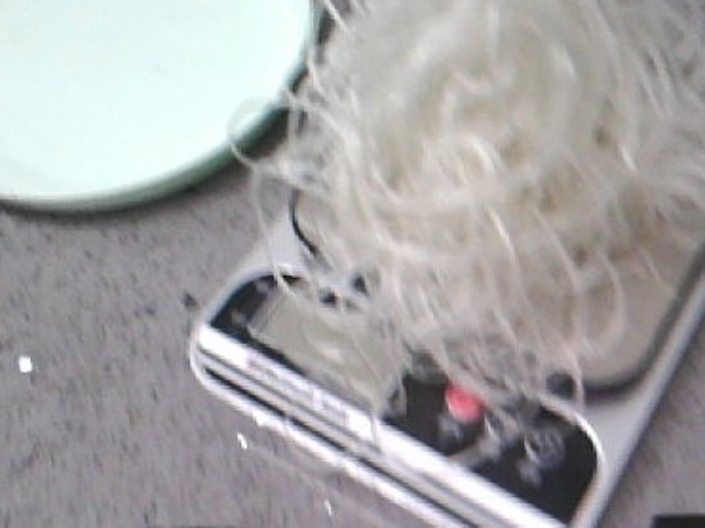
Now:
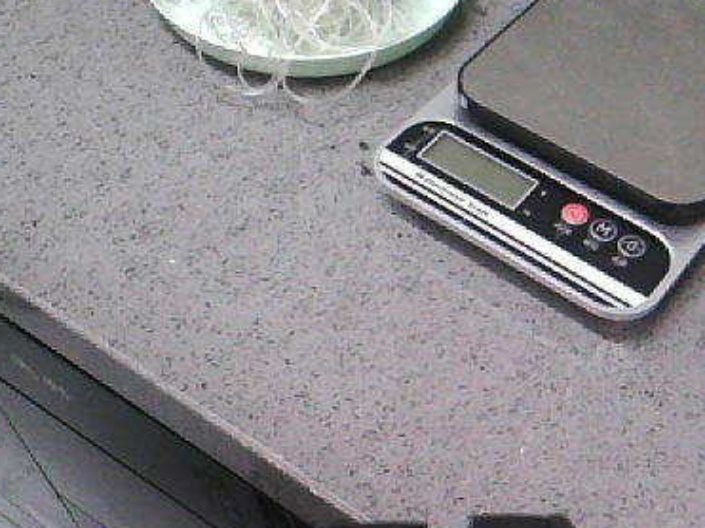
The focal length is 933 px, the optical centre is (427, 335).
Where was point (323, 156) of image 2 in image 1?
[138, 327]
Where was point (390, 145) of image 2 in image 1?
[212, 319]
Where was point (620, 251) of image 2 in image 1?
[529, 456]
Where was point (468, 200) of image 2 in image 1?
[319, 397]
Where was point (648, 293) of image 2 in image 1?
[574, 520]
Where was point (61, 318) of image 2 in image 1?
out of view
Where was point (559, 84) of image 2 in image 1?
hidden
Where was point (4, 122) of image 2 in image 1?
out of view
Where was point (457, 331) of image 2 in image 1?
out of view
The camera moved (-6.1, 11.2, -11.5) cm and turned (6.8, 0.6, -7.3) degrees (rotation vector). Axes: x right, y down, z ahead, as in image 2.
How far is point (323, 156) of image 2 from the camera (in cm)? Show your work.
In image 1: (138, 327)
Lens distortion: small
With the camera's turn undone = (138, 327) rotated by (-6.8, -0.6, 7.3) degrees = (122, 400)
Shift in y = 400 - 156 = 244 px
Pixels from centre = 400 - 335 = 65 px
Depth = (focal length * move down - pixels from centre * move ahead) / shift = (933 * 11.2 - 65 * (-11.5)) / 244 = (10449.6 - (-747.5)) / 244 = 11197.1 / 244 = 45.9 cm
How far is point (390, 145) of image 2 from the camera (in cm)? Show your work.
In image 1: (212, 319)
Lens distortion: small
With the camera's turn undone = (212, 319) rotated by (-6.8, -0.6, 7.3) degrees = (198, 402)
Shift in y = 402 - 145 = 257 px
Pixels from centre = 402 - 335 = 67 px
Depth = (focal length * move down - pixels from centre * move ahead) / shift = (933 * 11.2 - 67 * (-11.5)) / 257 = (10449.6 - (-770.5)) / 257 = 11220.1 / 257 = 43.7 cm
